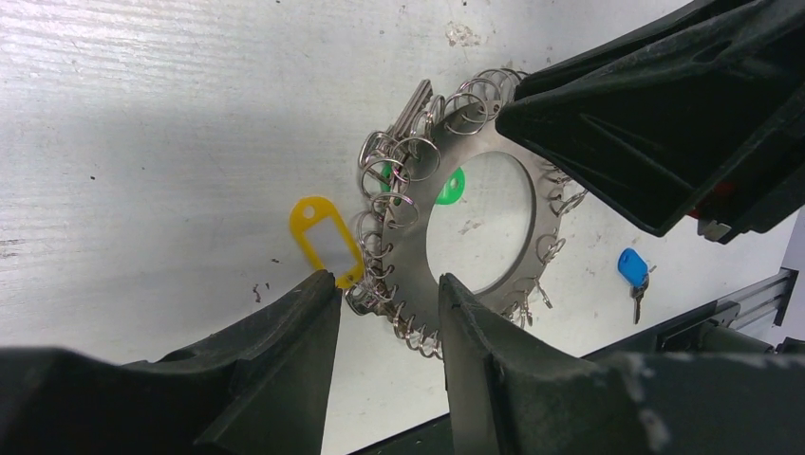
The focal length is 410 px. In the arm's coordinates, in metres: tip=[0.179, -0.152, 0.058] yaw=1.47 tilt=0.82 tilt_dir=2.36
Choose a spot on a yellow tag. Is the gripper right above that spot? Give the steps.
Yellow tag: at (314, 209)
Going straight down, the gripper lands at: (329, 243)
Error right in the image ≈ -0.006 m
Error up in the image ≈ 0.017 m
Image right, in the arm's axes = (cos(yaw), sin(yaw)) = (cos(1.47), sin(1.47)) = (0.101, 0.995)
Image up, in the arm's axes = (-sin(yaw), cos(yaw)) = (-0.995, 0.101)
Move = error right × image right + error up × image up = -0.006 × (0.101, 0.995) + 0.017 × (-0.995, 0.101) = (-0.018, -0.004) m
Goal = tip + move = (0.179, -0.152) + (-0.018, -0.004) = (0.161, -0.156) m
Length of the move = √((-0.018)² + (-0.004)²) = 0.018 m
Lined up (within 0.02 m)? 0.018 < 0.02, so yes
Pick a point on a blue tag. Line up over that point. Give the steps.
Blue tag: at (632, 267)
Going straight down, the gripper lands at: (329, 243)
Error right in the image ≈ 0.270 m
Error up in the image ≈ -0.068 m
Image right, in the arm's axes = (cos(yaw), sin(yaw)) = (cos(1.47), sin(1.47)) = (0.101, 0.995)
Image up, in the arm's axes = (-sin(yaw), cos(yaw)) = (-0.995, 0.101)
Move = error right × image right + error up × image up = 0.270 × (0.101, 0.995) + (-0.068) × (-0.995, 0.101) = (0.095, 0.262) m
Goal = tip + move = (0.179, -0.152) + (0.095, 0.262) = (0.274, 0.110) m
Length of the move = √(0.095² + 0.262²) = 0.279 m
Already lined up (within 0.02 m)? 0.279 ≥ 0.02, so no
